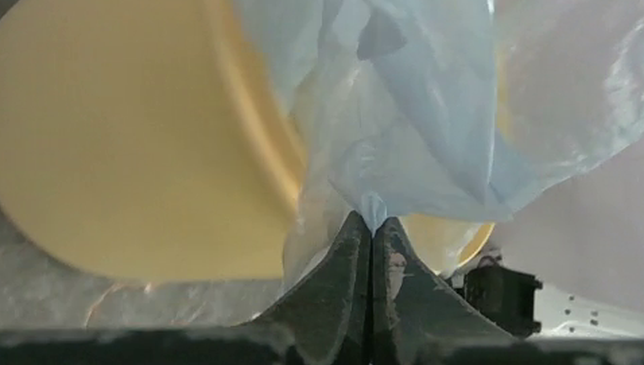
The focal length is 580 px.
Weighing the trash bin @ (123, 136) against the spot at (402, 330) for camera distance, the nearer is the spot at (402, 330).
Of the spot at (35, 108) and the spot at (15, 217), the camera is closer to the spot at (35, 108).
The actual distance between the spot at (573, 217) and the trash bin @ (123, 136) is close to 77 cm.
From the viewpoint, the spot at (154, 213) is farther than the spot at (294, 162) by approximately 7 cm.
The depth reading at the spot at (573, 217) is 86 cm.
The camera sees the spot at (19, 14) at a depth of 32 cm.
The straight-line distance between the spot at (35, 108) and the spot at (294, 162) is 16 cm.
